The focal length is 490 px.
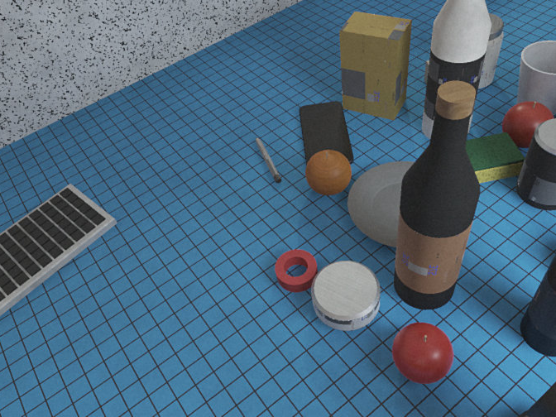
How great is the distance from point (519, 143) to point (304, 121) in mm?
346

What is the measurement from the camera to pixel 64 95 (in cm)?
94.6

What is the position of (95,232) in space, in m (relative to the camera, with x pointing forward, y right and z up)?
(0.743, -0.275, -0.036)

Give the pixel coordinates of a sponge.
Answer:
(495, 157)

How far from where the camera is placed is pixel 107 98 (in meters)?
0.994

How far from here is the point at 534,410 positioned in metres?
0.365

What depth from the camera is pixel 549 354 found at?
1.773ft

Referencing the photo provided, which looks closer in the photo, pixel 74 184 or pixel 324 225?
pixel 324 225

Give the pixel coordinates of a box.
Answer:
(375, 64)

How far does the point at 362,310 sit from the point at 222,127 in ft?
1.498

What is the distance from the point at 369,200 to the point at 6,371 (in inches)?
21.10

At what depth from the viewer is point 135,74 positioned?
1008 mm

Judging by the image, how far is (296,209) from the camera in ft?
2.411

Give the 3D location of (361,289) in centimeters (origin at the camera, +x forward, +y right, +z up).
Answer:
(59.3, 10.2, -9.9)

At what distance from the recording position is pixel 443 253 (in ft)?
1.667

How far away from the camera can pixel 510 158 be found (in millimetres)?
696

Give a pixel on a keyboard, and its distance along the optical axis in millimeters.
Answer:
(5, 272), 716 millimeters

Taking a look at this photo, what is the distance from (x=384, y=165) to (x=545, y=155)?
224mm
